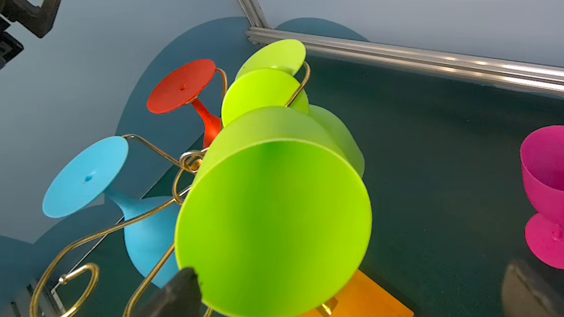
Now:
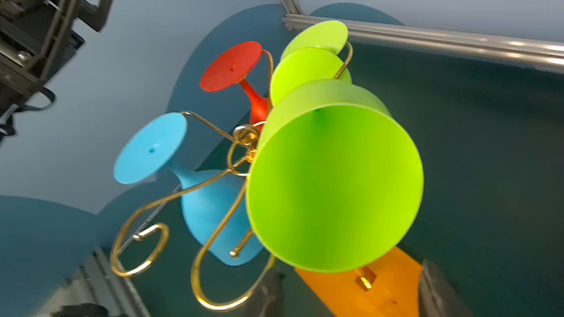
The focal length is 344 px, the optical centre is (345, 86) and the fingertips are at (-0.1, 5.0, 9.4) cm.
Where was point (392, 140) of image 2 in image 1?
[339, 175]
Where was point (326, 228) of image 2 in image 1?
[271, 269]
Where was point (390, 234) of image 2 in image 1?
[338, 274]
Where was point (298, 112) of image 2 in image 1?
[238, 147]
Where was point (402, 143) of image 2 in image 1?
[350, 179]
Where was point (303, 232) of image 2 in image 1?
[244, 277]
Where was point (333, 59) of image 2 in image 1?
[288, 82]
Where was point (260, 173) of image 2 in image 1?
[194, 213]
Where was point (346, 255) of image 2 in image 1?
[291, 299]
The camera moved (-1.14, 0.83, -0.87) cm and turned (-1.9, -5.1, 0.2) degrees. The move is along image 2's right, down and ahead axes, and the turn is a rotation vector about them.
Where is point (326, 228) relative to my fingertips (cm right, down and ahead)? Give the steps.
Same point in image 1: (271, 269)
Lens distortion: small
Without the rotation = (271, 269) rotated by (1.9, 5.1, -0.2) degrees = (304, 252)
Shift in y = 252 - 228 = 24 px
Pixels from centre = 252 - 86 = 166 px
Depth = (focal length × move down - pixels from centre × move ahead) / shift = (344 × 0.83 - 166 × (-0.87)) / 24 = (285.52 - (-144.42)) / 24 = 429.94 / 24 = 17.9 cm
Right of the camera ≈ -1.0 cm
Down from the camera ≈ 6.9 cm
From the fingertips = (right, down, depth) - fingertips = (-1.0, 6.9, 17.9) - (-0.1, 5.0, 9.4) = (-0.9, 1.9, 8.5) cm
If I closed now, would that point be between the fingertips? no
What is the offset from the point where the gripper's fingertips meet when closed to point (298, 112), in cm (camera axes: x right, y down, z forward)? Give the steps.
Same point in image 1: (238, 147)
Lens distortion: small
Without the rotation = (238, 147) rotated by (1.9, 5.1, -0.2) degrees = (271, 134)
Shift in x = 271 - 298 = -27 px
Pixels from centre = 271 - 345 = -74 px
Depth = (focal length × move right - pixels from centre × move ahead) / shift = (344 × (-1.14) - (-74) × (-0.87)) / (-27) = (-392.16 - 64.38) / (-27) = -456.54 / (-27) = 16.9 cm
Right of the camera = (x - centre x) × depth / focal length = (298 - 345) × 16.9 / 344 = -2.3 cm
Down from the camera = (y - centre y) × depth / focal length = (112 - 86) × 16.9 / 344 = 1.3 cm
From the fingertips = (right, down, depth) - fingertips = (-2.3, 1.3, 16.9) - (-0.1, 5.0, 9.4) = (-2.2, -3.7, 7.5) cm
If I closed now, would that point be between the fingertips? no
